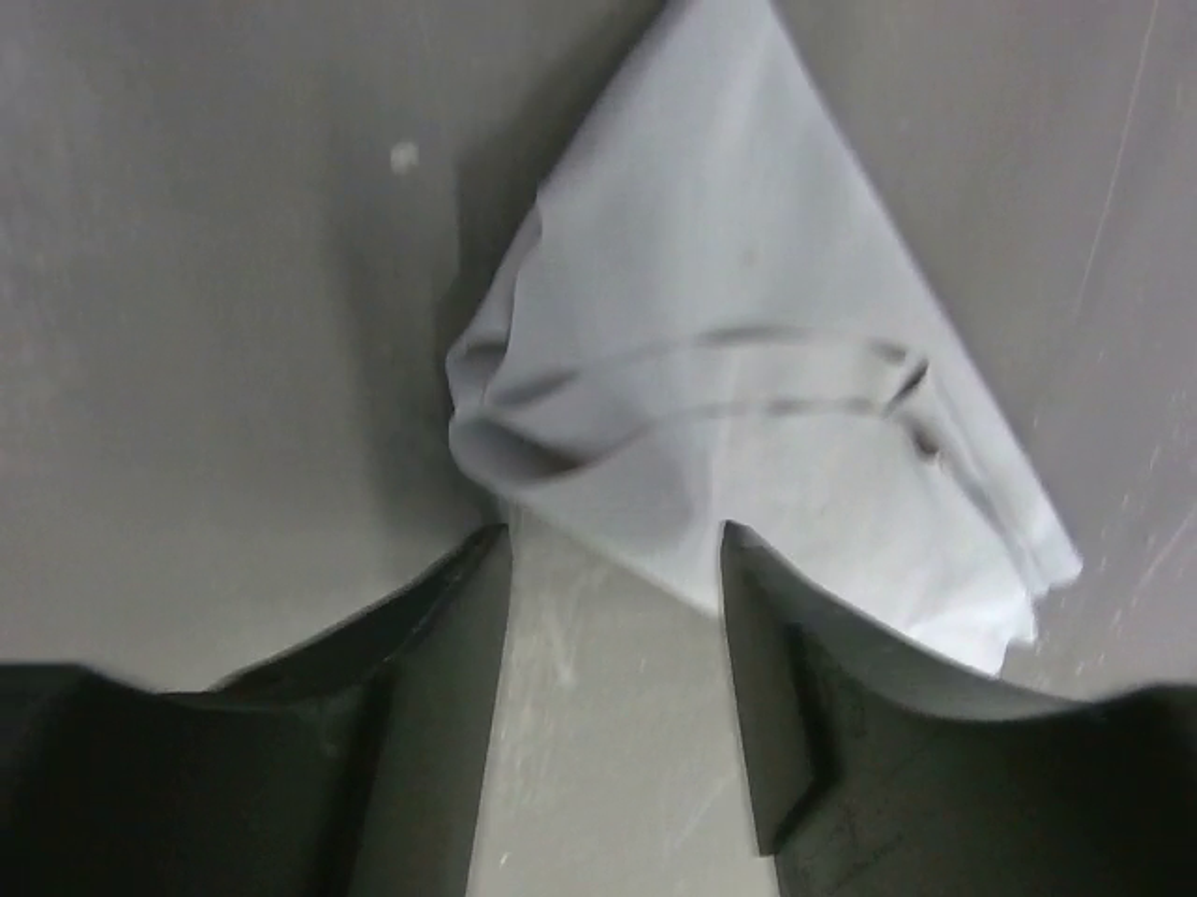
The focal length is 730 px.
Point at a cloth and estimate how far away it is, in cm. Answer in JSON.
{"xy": [707, 341], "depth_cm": 14.7}
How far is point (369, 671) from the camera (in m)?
0.076
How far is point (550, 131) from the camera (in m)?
0.118
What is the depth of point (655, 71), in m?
0.120
